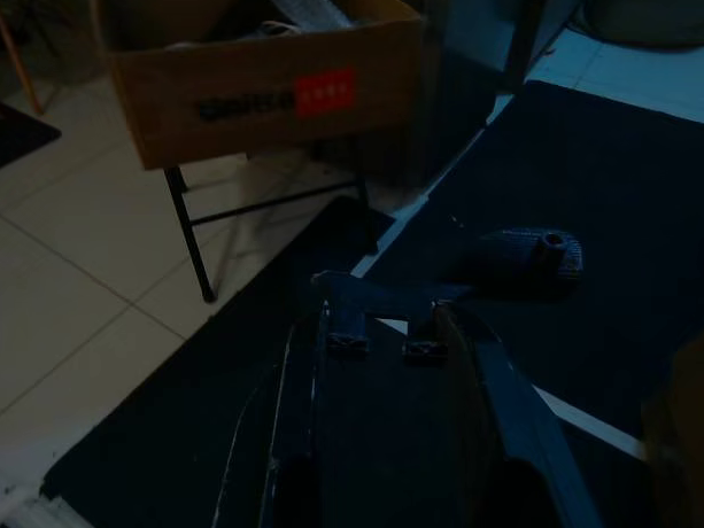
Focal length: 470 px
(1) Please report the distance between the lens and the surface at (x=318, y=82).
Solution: It's about 67.9 cm away.
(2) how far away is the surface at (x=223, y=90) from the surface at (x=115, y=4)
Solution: ~33.2 cm
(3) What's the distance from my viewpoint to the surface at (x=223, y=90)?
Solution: About 63.7 cm.
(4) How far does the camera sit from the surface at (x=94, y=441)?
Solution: 81.0 cm or so.
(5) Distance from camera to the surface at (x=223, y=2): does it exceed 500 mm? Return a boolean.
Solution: True
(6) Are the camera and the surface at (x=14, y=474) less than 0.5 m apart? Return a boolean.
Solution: False
